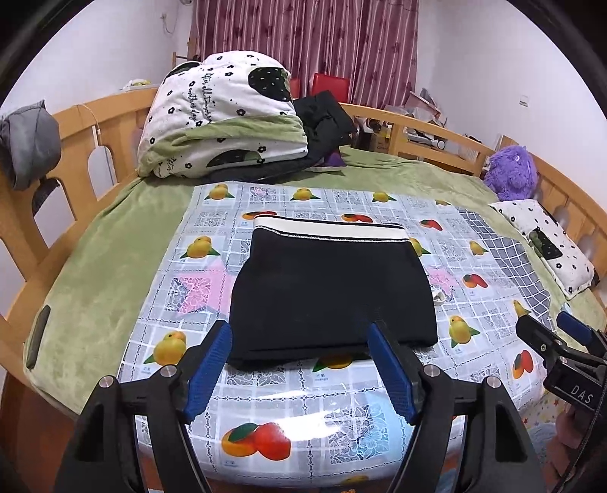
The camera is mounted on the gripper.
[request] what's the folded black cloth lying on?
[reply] the fruit-print sheet
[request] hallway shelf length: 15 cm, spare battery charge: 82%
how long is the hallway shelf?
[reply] The hallway shelf is 15 cm long.
[request] Straight-line distance, the spot at pixel column 322, row 346 to the fruit-print sheet @ column 311, row 410? (in cm) Answer in a sentence.
[reply] Measured point to point, the spot at pixel column 322, row 346 and the fruit-print sheet @ column 311, row 410 are 8.6 cm apart.
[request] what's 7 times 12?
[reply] 7 times 12 is 84.
[request] Can you measure the spot at pixel column 449, row 134 to the spot at pixel column 434, row 93? (in cm) Reply in plain English.
[reply] Straight-line distance, the spot at pixel column 449, row 134 to the spot at pixel column 434, row 93: 136.3 cm.
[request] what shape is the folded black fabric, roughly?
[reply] roughly rectangular
[request] Depth check: which is nearer the camera, the fruit-print sheet @ column 311, row 410 or the spot at pixel column 369, row 260? Answer in a sentence.
[reply] Measured from the camera, the closer of the fruit-print sheet @ column 311, row 410 and the spot at pixel column 369, row 260 is the fruit-print sheet @ column 311, row 410.
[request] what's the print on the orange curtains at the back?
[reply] The curtains aren't orange, they're a dark pinkish red with a leafy-looking print.
